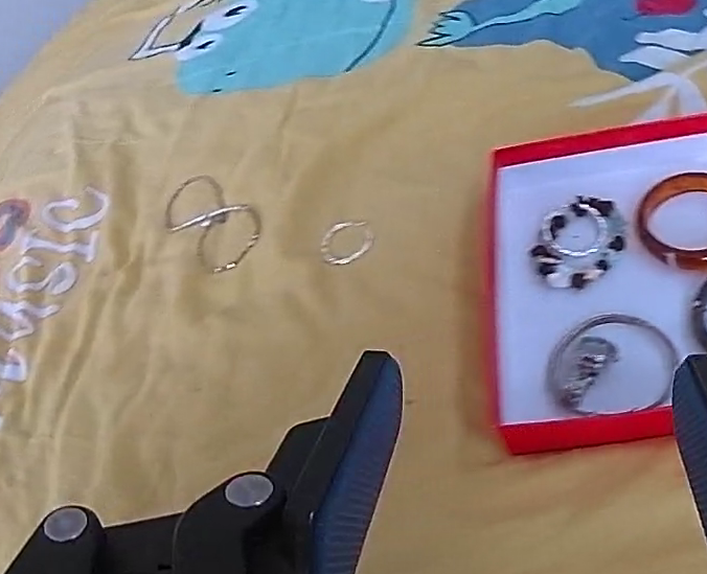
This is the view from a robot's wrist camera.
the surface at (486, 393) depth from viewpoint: 35 cm.
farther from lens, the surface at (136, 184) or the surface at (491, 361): The surface at (136, 184).
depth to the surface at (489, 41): 57 cm.
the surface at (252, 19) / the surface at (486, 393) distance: 66 cm.
